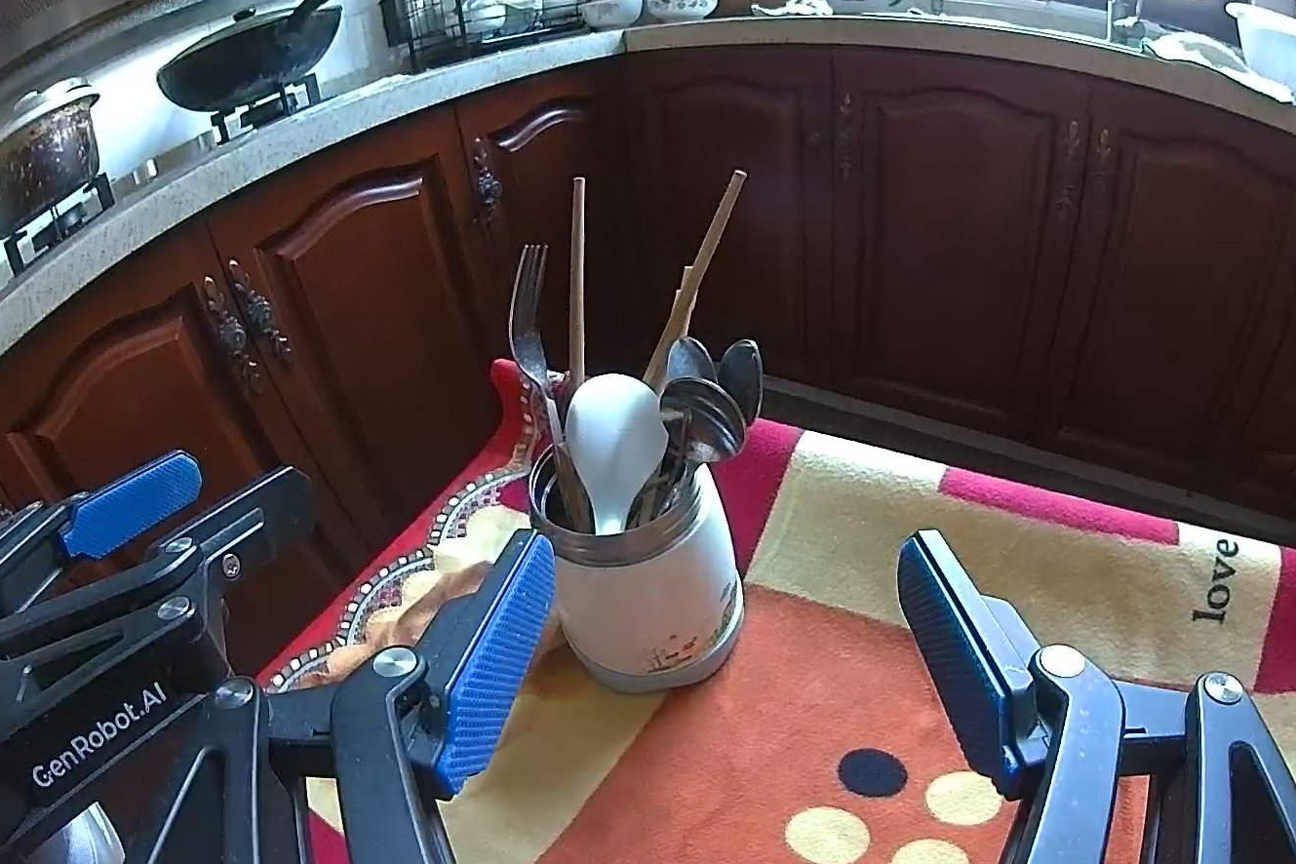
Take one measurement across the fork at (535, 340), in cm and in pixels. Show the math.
Actual size ≈ 12.1 cm
Edge pixels: (520, 253), (563, 502)
Size in the image = √((563 − 520)² + (502 − 253)²) = 253 px
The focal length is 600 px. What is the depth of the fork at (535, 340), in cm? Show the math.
Depth = focal length × actual size / size in the image = 600 × 12.1 / 253 = 28.7 cm
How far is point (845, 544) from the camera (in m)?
0.344
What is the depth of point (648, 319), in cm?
132.0
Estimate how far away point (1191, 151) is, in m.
0.599
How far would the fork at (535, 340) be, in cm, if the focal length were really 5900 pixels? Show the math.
Depth = focal length × actual size / size in the image = 5900 × 12.1 / 253 = 282.2 cm
